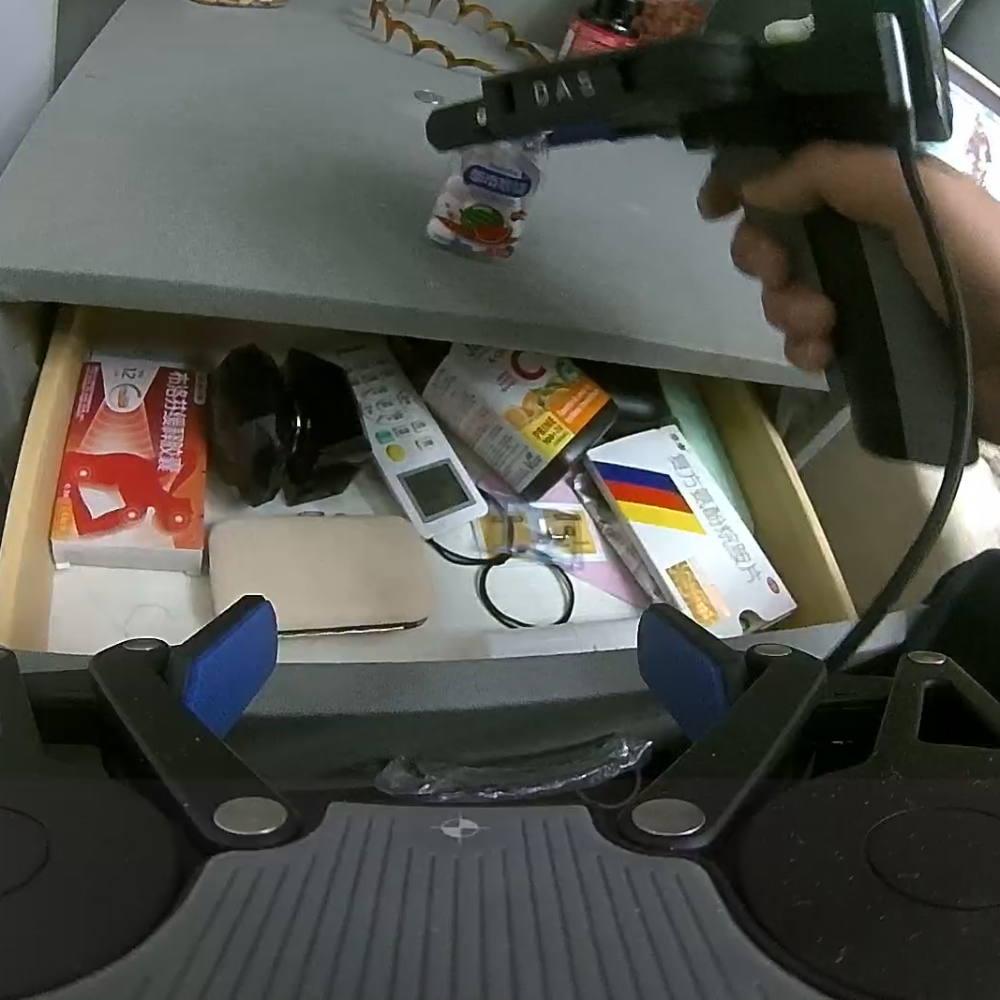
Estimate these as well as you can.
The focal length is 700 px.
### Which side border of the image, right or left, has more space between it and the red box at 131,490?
right

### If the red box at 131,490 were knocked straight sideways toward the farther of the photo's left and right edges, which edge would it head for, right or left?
right

